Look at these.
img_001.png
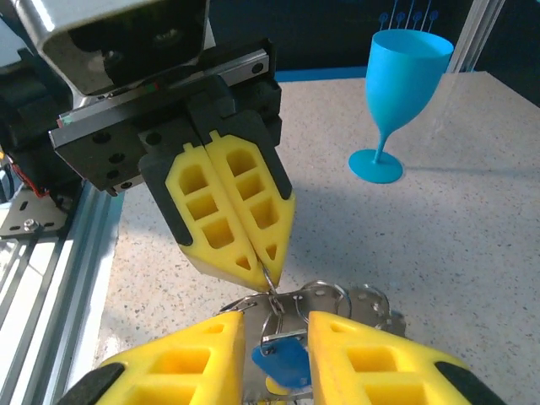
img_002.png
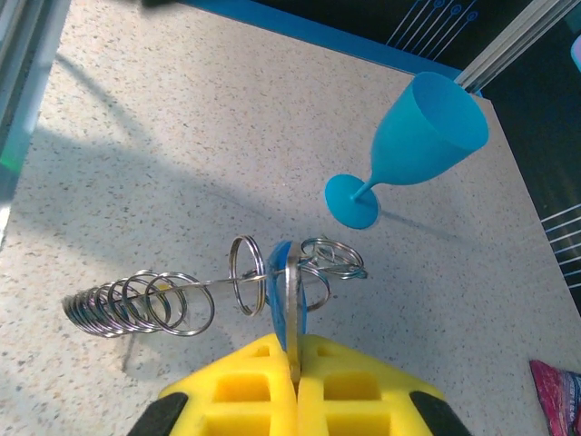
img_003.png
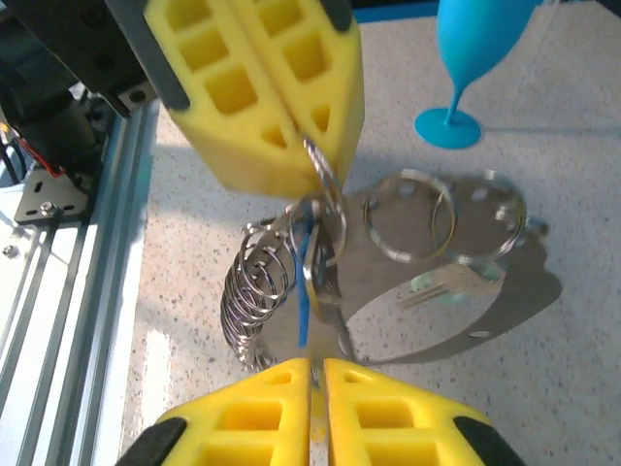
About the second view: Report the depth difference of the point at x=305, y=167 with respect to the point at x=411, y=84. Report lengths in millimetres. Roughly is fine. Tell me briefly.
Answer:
I'd say 137mm.
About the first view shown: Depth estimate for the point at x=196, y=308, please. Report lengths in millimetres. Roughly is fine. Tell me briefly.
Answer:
307mm, roughly.
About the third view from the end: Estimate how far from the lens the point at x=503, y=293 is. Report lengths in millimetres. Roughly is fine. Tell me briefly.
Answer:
Close to 324mm.
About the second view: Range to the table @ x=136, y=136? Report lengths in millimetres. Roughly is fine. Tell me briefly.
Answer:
Maybe 363mm.
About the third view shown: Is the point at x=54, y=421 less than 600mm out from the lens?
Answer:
Yes
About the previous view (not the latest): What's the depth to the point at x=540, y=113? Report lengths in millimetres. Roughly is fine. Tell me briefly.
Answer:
Roughly 602mm.
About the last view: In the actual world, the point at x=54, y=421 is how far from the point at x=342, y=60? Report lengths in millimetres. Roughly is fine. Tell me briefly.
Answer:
305mm or so.
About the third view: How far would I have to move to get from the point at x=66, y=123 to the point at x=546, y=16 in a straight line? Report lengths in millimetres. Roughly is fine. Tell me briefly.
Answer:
Just about 699mm.
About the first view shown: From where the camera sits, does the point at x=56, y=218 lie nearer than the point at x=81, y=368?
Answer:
No
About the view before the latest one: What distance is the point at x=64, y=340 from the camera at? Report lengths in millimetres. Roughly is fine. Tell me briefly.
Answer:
It's 266mm away.
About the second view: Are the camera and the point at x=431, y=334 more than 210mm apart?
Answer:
Yes
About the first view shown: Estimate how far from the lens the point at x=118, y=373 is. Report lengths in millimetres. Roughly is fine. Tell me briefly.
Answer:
61mm or so.
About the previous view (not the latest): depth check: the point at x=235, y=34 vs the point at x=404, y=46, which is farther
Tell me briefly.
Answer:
It would be the point at x=404, y=46.
